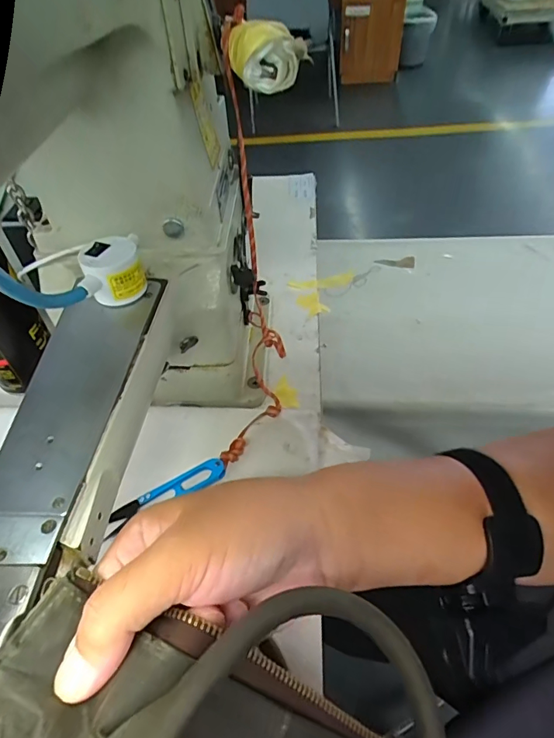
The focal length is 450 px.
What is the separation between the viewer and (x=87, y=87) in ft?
0.800

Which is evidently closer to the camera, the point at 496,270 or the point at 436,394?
the point at 436,394

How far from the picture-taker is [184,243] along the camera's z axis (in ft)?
1.056

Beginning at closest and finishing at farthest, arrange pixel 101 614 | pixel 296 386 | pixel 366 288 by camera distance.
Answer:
pixel 101 614 < pixel 296 386 < pixel 366 288

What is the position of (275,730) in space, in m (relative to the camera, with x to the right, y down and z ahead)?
(-0.001, 0.139, 0.172)

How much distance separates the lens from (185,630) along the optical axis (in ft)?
0.563

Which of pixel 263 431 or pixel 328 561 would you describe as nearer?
pixel 328 561

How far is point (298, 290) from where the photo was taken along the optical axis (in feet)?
1.756

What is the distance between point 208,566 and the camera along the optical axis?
17.5cm

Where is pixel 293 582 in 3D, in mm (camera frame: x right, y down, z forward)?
(7, 96, 201)

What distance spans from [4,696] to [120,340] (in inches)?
6.96

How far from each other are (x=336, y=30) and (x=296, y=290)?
6.968 feet

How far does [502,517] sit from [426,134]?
8.663 feet

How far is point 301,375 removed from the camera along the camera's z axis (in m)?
0.455

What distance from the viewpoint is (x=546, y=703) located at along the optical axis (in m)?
0.354

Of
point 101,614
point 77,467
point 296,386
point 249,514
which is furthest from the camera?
point 296,386

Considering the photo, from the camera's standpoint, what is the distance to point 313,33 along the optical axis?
1928 millimetres

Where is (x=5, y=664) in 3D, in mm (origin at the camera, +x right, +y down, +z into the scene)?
(-98, 107, 162)

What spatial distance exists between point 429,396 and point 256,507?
1.745ft

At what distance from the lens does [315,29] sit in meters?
1.903

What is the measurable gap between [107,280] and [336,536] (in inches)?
7.84

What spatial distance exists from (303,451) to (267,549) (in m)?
0.185

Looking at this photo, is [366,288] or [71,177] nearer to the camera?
[71,177]
